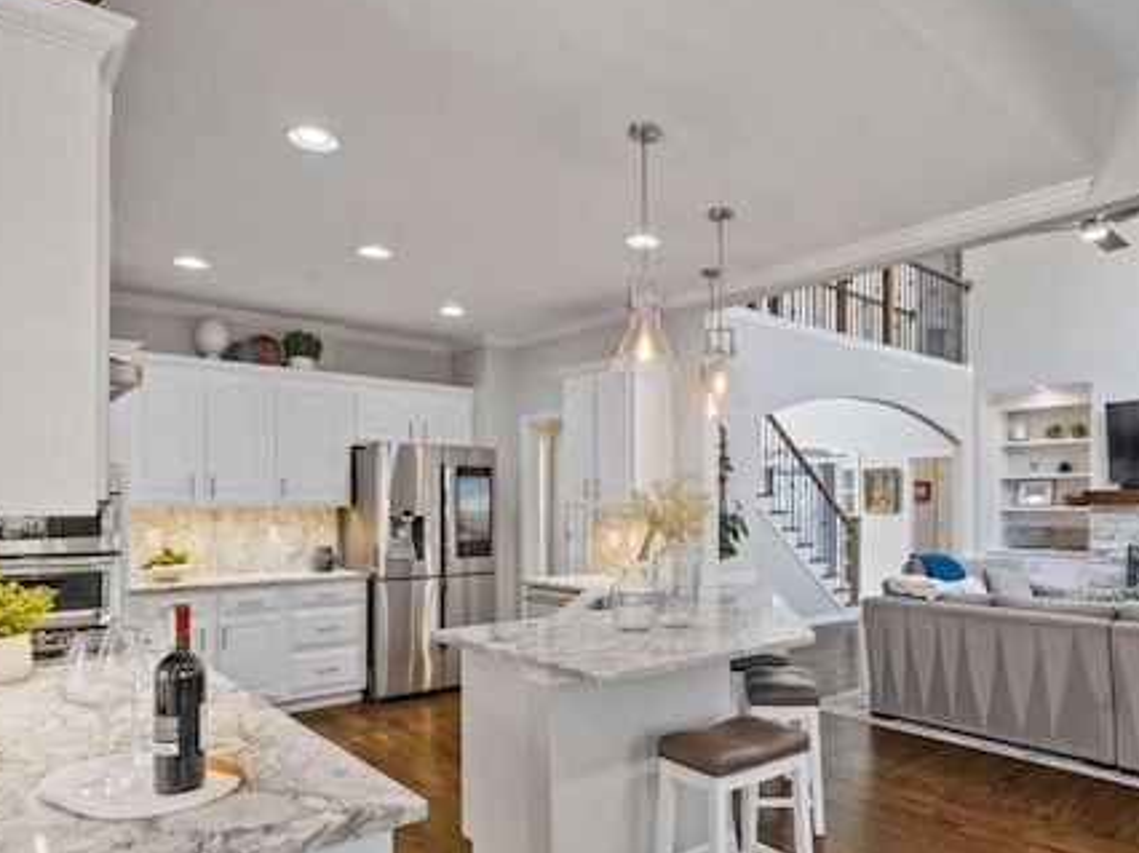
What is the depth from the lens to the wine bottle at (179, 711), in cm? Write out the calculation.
Opposite edges: (179, 602), (179, 795)
Real size across the line of sight ~ 33.4 cm
Size in pixels = 795 - 602 = 193 px
Focal length ~ 800 px
Depth = focal length * real size / size in pixels = 800 * 33.4 / 193 = 138.4 cm
